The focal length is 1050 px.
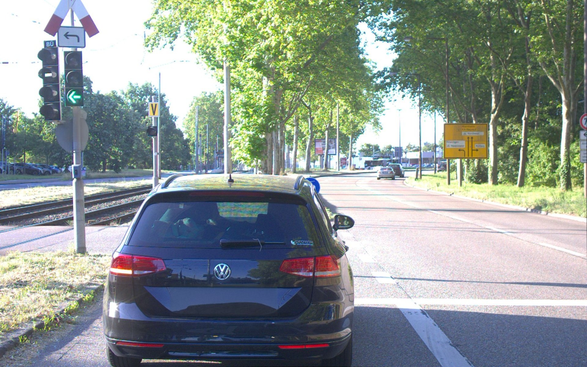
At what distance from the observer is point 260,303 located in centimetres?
672

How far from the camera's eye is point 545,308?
11.4 metres

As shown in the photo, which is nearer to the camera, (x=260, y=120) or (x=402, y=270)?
(x=402, y=270)

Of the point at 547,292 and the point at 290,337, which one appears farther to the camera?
the point at 547,292

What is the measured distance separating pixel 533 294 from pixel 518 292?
0.71 ft

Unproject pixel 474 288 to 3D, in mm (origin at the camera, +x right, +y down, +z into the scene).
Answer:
(2324, 1366, 13305)

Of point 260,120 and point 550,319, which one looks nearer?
point 550,319

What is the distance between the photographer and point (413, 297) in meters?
12.3

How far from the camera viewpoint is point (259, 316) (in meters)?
6.67

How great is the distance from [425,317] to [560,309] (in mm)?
1775

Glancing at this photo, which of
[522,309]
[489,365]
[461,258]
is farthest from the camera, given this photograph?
[461,258]

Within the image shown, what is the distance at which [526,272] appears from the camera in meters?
15.5

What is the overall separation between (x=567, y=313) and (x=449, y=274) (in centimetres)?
376

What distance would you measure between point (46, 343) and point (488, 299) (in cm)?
549

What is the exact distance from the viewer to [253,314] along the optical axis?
266 inches

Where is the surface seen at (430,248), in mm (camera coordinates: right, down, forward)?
(2623, 1283, 19831)

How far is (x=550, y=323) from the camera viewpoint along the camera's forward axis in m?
10.4

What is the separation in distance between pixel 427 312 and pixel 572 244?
1131 cm

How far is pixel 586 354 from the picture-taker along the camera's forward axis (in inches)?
345

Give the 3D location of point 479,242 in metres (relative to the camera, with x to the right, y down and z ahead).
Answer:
(3.89, 1.28, 21.69)

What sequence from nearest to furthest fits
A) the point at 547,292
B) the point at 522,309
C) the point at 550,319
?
the point at 550,319 < the point at 522,309 < the point at 547,292

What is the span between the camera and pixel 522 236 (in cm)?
2370

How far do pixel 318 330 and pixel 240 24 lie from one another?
3491cm
